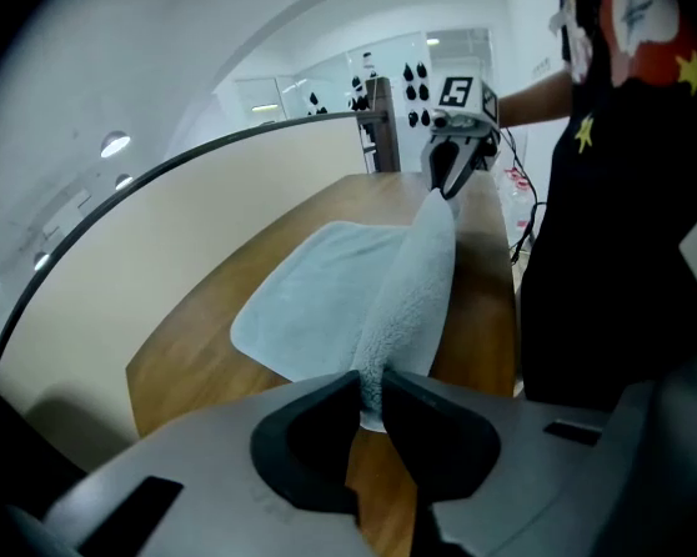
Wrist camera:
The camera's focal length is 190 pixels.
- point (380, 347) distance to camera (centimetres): 11.3
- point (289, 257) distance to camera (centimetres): 35.8
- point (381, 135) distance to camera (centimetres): 113.3
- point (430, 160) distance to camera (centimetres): 26.2
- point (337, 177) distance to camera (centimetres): 74.5
